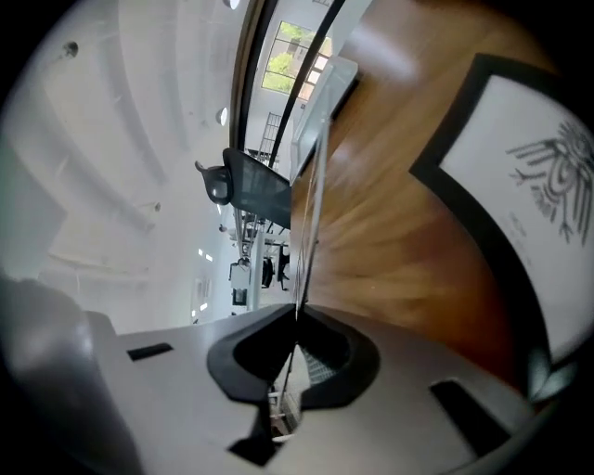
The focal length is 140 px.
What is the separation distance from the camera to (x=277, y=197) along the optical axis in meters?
0.666

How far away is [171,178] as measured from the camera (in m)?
3.166

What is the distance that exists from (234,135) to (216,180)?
23.1 cm

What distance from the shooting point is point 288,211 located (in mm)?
765

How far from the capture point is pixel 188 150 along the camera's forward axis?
3529 mm

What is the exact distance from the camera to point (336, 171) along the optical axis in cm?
19.9

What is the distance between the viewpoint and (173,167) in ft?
10.224

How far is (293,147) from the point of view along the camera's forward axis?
17.18 inches

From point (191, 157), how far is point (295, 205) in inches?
212.82

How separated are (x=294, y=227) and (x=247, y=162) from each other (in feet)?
1.155

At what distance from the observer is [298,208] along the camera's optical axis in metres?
0.347

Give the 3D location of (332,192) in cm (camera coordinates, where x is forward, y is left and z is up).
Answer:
(20.4, -5.5, 6.4)

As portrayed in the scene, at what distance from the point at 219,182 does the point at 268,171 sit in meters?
0.302

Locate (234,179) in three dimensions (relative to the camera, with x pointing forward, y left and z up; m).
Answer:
(0.625, 0.302, 0.268)
